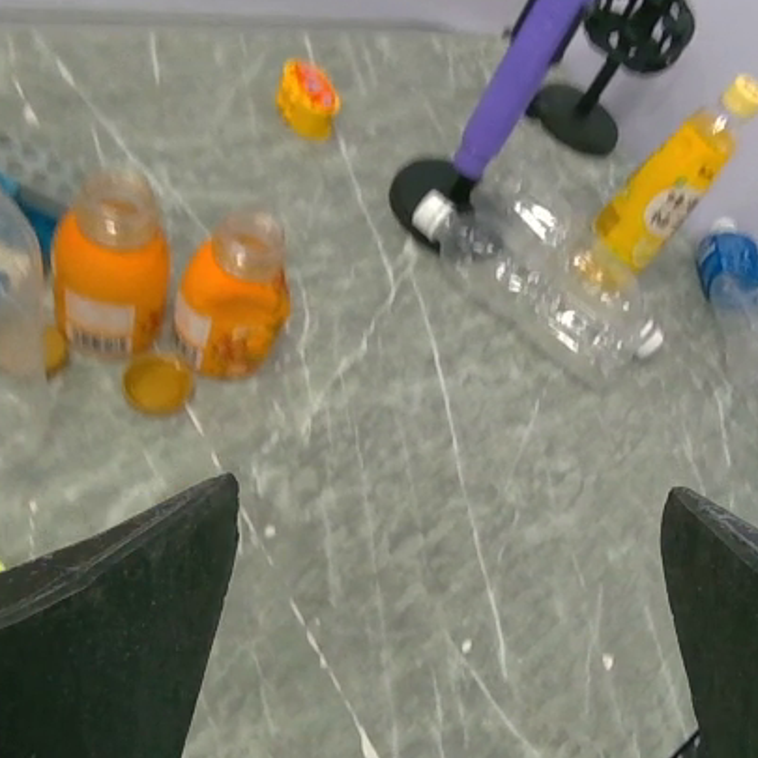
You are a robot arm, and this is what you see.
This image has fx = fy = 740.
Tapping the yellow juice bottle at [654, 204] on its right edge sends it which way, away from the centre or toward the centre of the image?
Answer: toward the centre
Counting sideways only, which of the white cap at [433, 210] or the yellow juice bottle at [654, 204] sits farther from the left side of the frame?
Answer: the yellow juice bottle
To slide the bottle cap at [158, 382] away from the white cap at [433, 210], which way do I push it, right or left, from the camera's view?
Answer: left
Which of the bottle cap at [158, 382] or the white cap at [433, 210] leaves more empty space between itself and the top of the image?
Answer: the bottle cap
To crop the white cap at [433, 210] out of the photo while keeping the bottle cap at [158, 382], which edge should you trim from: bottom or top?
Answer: top
